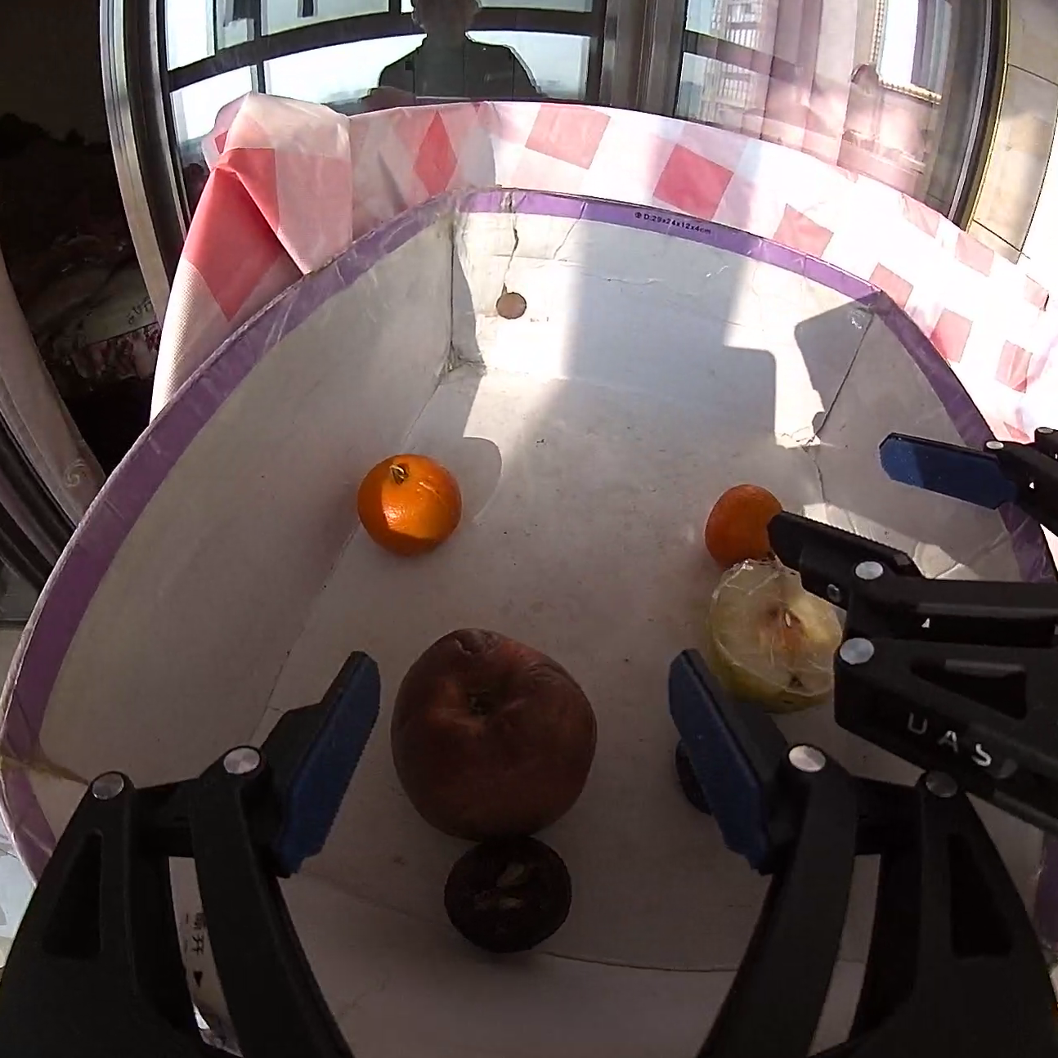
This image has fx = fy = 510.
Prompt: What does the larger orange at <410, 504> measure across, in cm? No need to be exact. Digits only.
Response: 4

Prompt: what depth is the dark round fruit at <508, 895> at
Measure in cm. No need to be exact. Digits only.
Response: 12

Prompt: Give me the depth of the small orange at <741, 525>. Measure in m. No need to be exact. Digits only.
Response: 0.20

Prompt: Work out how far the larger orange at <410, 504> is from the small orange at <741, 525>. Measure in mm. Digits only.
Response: 139

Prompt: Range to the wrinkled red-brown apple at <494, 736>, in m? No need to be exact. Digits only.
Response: 0.13

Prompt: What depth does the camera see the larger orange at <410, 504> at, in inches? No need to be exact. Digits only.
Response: 8

